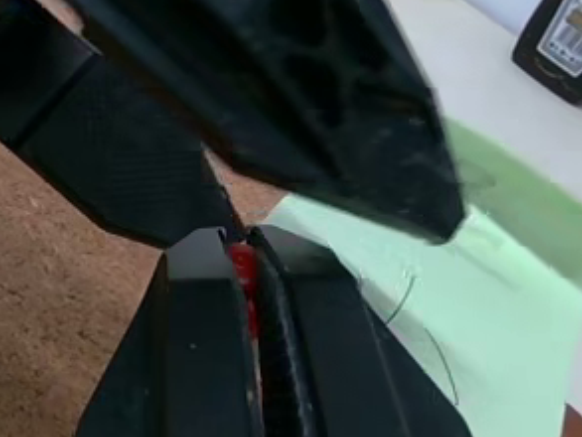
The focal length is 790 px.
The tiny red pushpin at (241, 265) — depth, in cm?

8.1 centimeters

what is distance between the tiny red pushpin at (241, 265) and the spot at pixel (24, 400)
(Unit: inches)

4.8 inches

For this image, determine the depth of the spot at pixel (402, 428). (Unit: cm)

6.6 centimeters

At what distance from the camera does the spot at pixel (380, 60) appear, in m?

0.086 meters

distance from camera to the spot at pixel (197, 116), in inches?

3.4 inches

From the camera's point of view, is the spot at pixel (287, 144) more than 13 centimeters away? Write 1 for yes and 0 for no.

0

